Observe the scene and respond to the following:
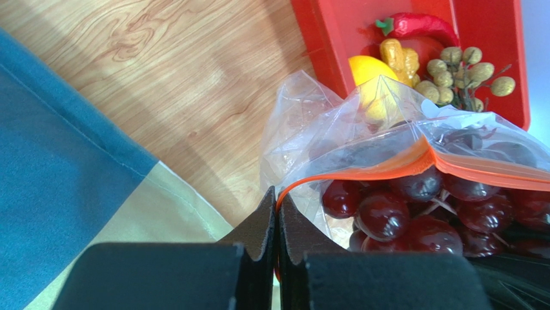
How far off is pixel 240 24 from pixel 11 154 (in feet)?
0.751

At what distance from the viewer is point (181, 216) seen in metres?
0.219

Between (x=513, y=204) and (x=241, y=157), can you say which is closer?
(x=513, y=204)

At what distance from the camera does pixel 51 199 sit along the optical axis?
150 millimetres

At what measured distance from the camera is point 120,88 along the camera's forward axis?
0.261 m

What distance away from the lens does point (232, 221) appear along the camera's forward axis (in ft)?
1.074

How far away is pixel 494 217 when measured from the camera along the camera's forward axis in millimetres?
114

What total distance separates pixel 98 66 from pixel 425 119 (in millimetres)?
271

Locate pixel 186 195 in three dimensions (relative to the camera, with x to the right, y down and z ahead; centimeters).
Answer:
(-7.9, 3.2, 23.6)

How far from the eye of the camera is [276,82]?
323 millimetres

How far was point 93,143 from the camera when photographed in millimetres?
201

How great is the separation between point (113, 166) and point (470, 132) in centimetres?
22.1

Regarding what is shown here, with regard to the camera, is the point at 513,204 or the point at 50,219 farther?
the point at 50,219

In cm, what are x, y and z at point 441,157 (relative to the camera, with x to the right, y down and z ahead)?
(6.0, 0.0, 10.2)

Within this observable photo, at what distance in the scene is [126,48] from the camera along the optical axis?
0.258m

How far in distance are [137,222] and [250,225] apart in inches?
4.80

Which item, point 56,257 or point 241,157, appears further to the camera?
point 241,157

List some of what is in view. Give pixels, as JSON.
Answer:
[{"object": "zip-top bag", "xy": [336, 123]}]
